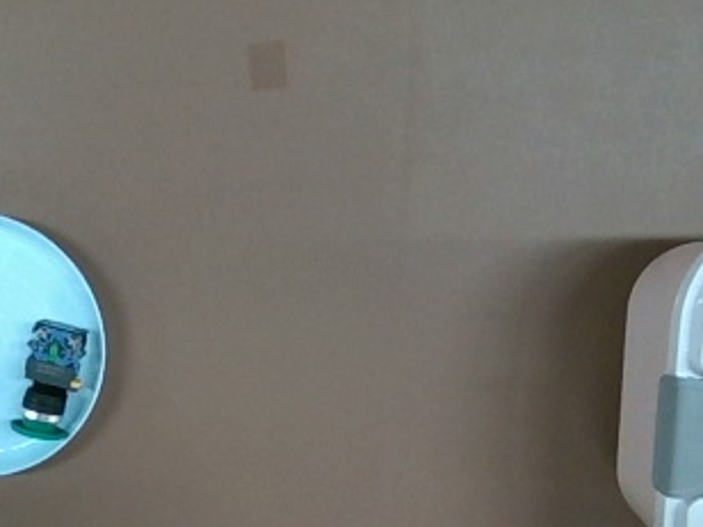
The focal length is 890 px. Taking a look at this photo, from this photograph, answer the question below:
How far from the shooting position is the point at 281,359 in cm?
61.0

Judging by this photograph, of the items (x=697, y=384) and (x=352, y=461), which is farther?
(x=352, y=461)

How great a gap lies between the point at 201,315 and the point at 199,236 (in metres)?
0.06

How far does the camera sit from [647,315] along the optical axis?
559mm

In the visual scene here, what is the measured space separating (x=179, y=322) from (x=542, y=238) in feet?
0.83

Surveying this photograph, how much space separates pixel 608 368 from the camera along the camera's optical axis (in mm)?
632

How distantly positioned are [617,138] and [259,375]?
28.5cm

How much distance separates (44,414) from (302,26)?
30.8 centimetres

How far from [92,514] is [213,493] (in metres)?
0.09

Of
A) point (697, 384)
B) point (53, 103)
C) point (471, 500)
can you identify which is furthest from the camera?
point (471, 500)

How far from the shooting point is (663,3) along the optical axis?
0.62m

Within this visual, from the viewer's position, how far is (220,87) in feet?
1.96

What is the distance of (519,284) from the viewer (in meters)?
0.62

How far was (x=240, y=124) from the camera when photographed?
600 mm

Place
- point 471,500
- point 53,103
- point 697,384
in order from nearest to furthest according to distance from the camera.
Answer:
point 697,384, point 53,103, point 471,500

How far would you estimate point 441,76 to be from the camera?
611 mm

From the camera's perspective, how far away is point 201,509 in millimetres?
610

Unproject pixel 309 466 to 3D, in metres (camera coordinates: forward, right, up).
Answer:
(0.616, -0.030, -0.143)

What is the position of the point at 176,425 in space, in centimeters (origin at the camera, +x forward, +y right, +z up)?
(60.6, -12.3, -11.4)

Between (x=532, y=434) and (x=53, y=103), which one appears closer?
(x=53, y=103)

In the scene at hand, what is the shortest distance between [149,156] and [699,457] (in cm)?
37.9

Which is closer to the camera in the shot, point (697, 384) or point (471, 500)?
point (697, 384)

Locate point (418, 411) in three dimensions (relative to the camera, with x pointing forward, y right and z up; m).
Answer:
(0.621, 0.046, -0.104)
